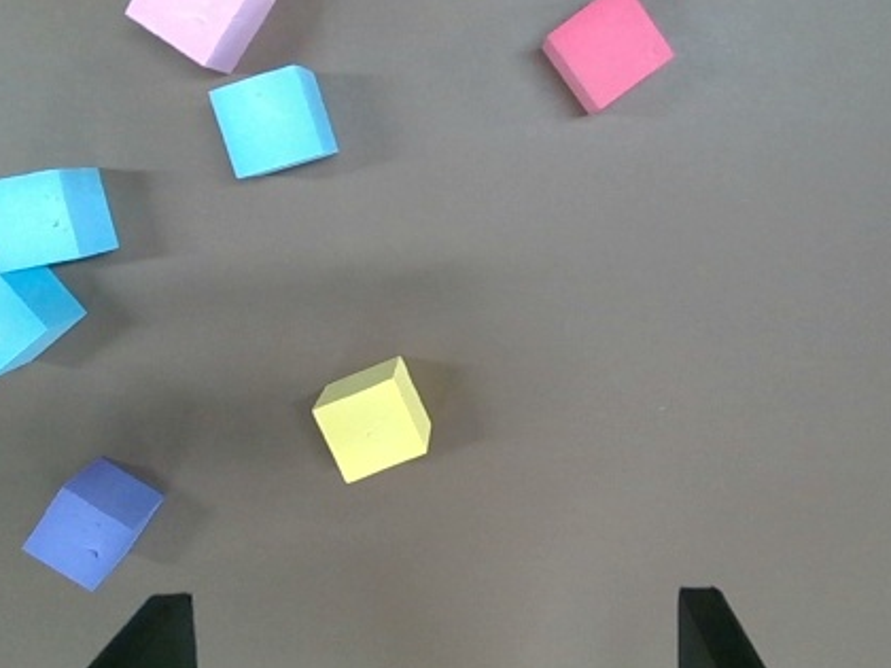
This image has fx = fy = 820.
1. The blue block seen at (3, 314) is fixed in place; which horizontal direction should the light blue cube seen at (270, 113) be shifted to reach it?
left
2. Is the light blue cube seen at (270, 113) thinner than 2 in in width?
No
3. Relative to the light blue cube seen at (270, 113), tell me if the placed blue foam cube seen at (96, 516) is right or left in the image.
left
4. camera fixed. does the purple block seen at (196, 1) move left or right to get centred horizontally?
right
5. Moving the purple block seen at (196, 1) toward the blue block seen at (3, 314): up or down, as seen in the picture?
down
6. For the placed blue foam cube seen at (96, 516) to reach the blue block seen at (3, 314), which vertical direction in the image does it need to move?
up
